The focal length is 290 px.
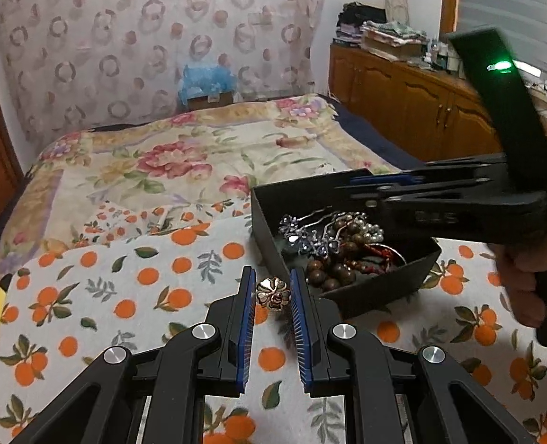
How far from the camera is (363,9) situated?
1599 mm

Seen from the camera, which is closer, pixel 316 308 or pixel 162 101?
pixel 316 308

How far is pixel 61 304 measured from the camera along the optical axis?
0.221m

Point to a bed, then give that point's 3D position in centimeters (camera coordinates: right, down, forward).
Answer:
(198, 160), at (-26.1, -21.1, 97.5)

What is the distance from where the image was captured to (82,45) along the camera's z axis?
1.297m

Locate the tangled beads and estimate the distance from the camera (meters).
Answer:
(333, 267), 0.244 meters

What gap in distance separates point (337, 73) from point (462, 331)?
2.225 m

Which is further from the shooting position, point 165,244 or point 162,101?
point 162,101

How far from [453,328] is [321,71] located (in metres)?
2.256

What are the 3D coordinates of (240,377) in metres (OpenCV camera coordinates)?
(-0.009, 0.042, 0.070)

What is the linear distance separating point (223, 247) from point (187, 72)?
185.4 cm

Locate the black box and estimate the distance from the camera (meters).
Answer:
(378, 288), 0.207 meters

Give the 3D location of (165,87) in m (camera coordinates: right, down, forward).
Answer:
(-0.741, -0.905, 1.731)

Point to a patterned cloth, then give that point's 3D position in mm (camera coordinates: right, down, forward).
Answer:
(160, 9), at (-725, -1330, 1379)

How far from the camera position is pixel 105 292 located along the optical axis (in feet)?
0.785

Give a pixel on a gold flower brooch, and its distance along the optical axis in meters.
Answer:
[272,291], 0.127 meters

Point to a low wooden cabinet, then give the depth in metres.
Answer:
[407, 99], 1.458 metres

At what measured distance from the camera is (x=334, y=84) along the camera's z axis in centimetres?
210.5

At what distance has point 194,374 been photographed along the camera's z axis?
0.066 metres

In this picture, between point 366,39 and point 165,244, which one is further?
point 366,39

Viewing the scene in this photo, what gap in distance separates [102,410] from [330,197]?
277 millimetres

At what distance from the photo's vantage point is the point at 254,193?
0.258 metres

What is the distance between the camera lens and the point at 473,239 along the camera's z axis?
0.114 metres
